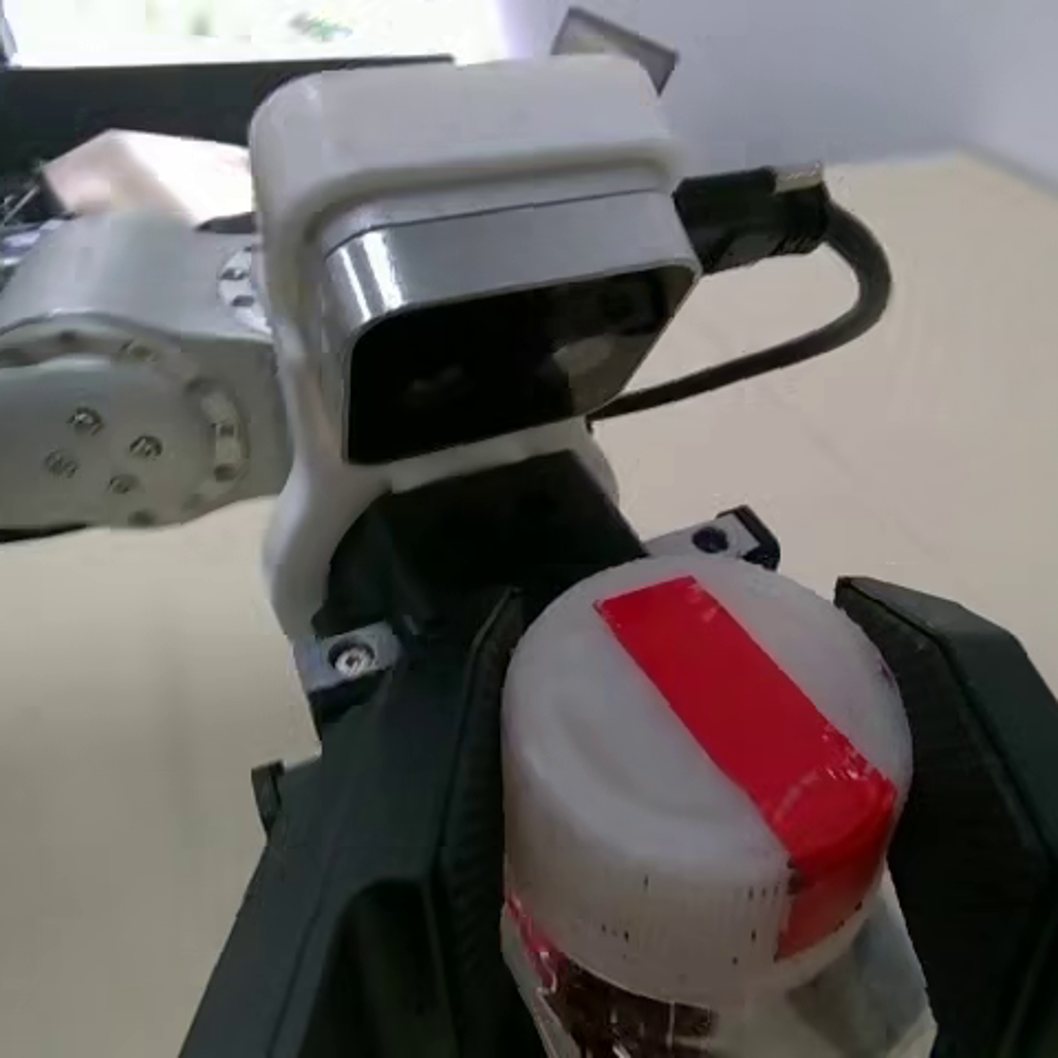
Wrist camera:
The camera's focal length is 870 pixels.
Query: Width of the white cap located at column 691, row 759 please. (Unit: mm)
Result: approx. 35 mm
